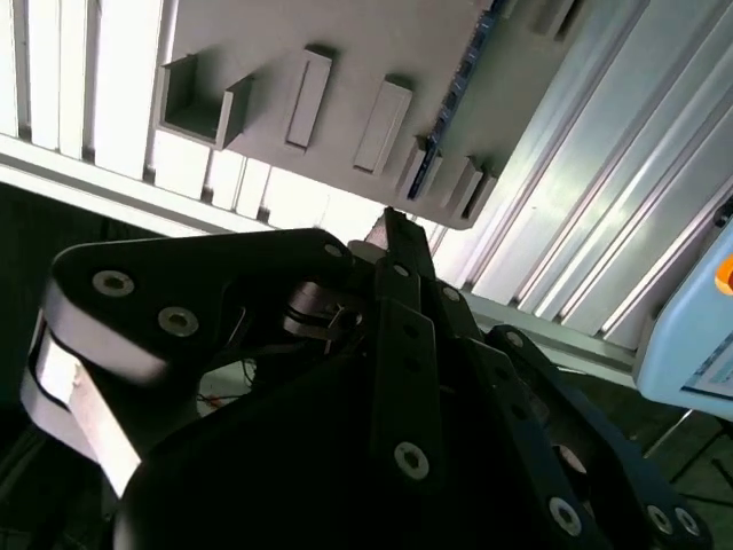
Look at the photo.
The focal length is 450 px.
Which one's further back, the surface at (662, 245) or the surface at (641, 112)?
surface at (662, 245)
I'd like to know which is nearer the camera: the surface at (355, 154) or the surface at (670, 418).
surface at (355, 154)
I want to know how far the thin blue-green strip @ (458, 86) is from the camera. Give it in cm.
24.6
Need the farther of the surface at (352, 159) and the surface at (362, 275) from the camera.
surface at (352, 159)
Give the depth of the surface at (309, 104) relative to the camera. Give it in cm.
25.7
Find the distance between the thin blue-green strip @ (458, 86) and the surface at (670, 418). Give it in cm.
158.8
